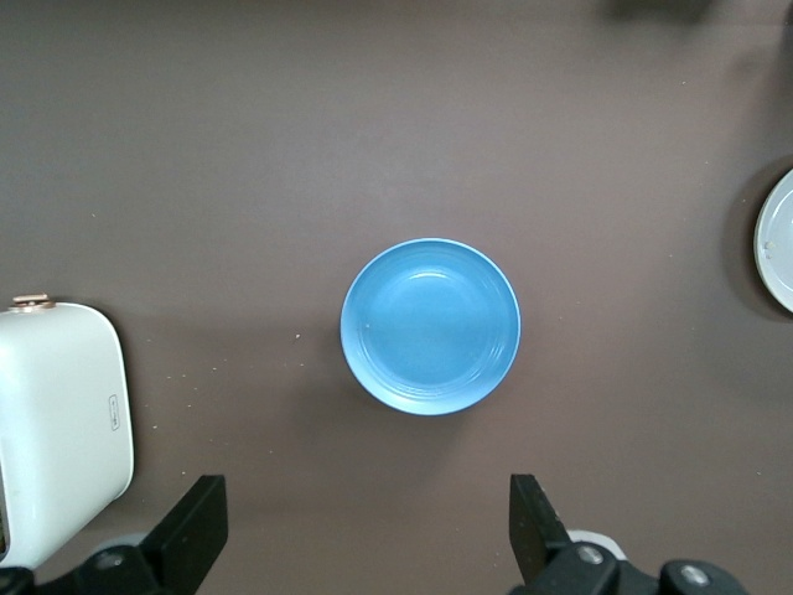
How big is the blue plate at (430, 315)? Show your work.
Actual size ≈ 19.7 cm
Edges: (341, 327), (519, 327)
Size in pixels = 519 - 341 = 178 px
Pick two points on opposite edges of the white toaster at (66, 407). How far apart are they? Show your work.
Actual size ≈ 23.0 cm
Edges: (66, 304), (66, 541)
Size in pixels = 541 - 304 = 237 px
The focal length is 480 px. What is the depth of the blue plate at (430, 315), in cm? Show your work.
Depth = focal length * actual size / size in pixels = 480 * 19.7 / 178 = 53.1 cm
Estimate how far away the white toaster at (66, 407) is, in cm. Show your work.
Depth = focal length * actual size / size in pixels = 480 * 23.0 / 237 = 46.6 cm
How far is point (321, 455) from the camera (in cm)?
56.9
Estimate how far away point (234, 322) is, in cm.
54.5
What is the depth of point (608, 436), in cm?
58.0
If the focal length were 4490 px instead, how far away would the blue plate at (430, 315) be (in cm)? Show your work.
Depth = focal length * actual size / size in pixels = 4490 * 19.7 / 178 = 496.9 cm
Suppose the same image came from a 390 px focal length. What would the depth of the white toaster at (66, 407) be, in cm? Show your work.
Depth = focal length * actual size / size in pixels = 390 * 23.0 / 237 = 37.8 cm
